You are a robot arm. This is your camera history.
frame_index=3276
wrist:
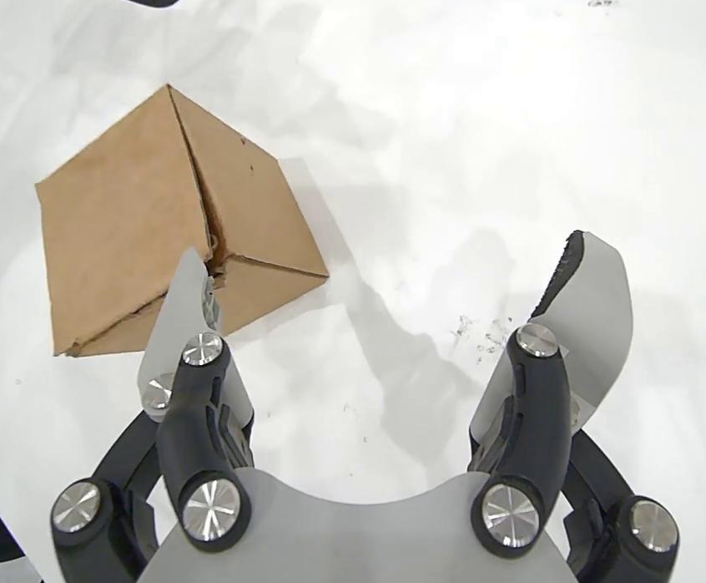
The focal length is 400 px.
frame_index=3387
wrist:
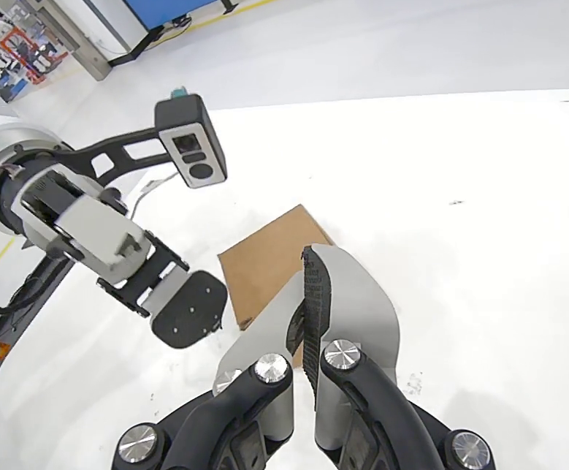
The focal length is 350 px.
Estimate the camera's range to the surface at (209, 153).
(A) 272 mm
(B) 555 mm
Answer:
(A)
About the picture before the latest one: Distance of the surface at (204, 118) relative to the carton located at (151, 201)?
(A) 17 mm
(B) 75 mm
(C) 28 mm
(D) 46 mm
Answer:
(D)
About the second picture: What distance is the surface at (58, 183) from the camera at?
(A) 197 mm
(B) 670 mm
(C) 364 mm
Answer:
(A)
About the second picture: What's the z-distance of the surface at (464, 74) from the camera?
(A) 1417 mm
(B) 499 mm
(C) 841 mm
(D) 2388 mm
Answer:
(A)
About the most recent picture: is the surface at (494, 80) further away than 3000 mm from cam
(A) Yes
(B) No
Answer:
(B)
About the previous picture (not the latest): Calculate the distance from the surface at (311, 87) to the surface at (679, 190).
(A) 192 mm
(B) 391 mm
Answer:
(A)
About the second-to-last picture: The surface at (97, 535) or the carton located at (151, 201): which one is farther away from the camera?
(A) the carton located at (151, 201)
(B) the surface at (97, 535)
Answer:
(A)
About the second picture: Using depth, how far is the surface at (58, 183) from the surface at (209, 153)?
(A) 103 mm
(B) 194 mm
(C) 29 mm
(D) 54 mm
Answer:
(A)
